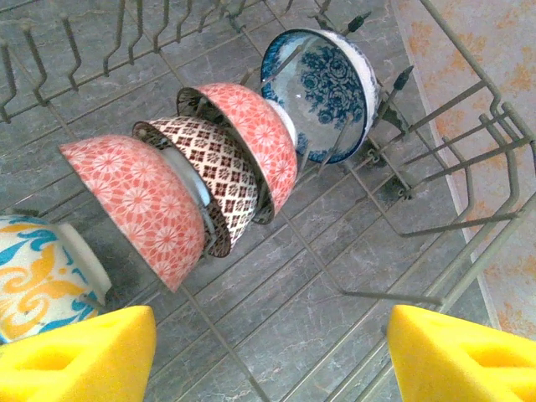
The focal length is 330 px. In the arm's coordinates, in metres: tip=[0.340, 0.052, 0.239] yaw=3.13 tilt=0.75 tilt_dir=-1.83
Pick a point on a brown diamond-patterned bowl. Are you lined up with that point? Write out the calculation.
Brown diamond-patterned bowl: at (214, 154)
Spot straight below the gripper: (219, 298)
Offset right in the image ~ -0.014 m
Offset up in the image ~ 0.090 m
Image right, in the arm's axes = (cos(yaw), sin(yaw)) = (cos(3.13), sin(3.13)) = (-1.000, 0.012)
Image up, in the arm's axes = (-sin(yaw), cos(yaw)) = (-0.012, -1.000)
Move = offset right * image right + offset up * image up = -0.014 * (-1.000, 0.012) + 0.090 * (-0.012, -1.000) = (0.013, -0.090) m
Goal = tip + move = (0.340, 0.052) + (0.013, -0.090) = (0.353, -0.038) m
Length of the move = sqrt(0.013**2 + (-0.090)**2) = 0.091 m
Lined up (within 0.02 m)? 0.091 >= 0.02, so no
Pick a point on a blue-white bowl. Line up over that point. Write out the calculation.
Blue-white bowl: at (328, 84)
Spot straight below the gripper: (219, 298)
Offset right in the image ~ 0.089 m
Offset up in the image ~ 0.191 m
Image right, in the arm's axes = (cos(yaw), sin(yaw)) = (cos(3.13), sin(3.13)) = (-1.000, 0.012)
Image up, in the arm's axes = (-sin(yaw), cos(yaw)) = (-0.012, -1.000)
Move = offset right * image right + offset up * image up = 0.089 * (-1.000, 0.012) + 0.191 * (-0.012, -1.000) = (-0.091, -0.190) m
Goal = tip + move = (0.340, 0.052) + (-0.091, -0.190) = (0.249, -0.138) m
Length of the move = sqrt((-0.091)**2 + (-0.190)**2) = 0.211 m
Lined up already (within 0.02 m)? 0.211 >= 0.02, so no
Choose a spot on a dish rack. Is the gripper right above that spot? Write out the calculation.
Dish rack: at (391, 194)
Spot straight below the gripper: (219, 298)
Offset right in the image ~ 0.195 m
Offset up in the image ~ 0.113 m
Image right, in the arm's axes = (cos(yaw), sin(yaw)) = (cos(3.13), sin(3.13)) = (-1.000, 0.012)
Image up, in the arm's axes = (-sin(yaw), cos(yaw)) = (-0.012, -1.000)
Move = offset right * image right + offset up * image up = 0.195 * (-1.000, 0.012) + 0.113 * (-0.012, -1.000) = (-0.196, -0.111) m
Goal = tip + move = (0.340, 0.052) + (-0.196, -0.111) = (0.144, -0.059) m
Length of the move = sqrt((-0.196)**2 + (-0.111)**2) = 0.225 m
Lined up (within 0.02 m)? 0.225 >= 0.02, so no
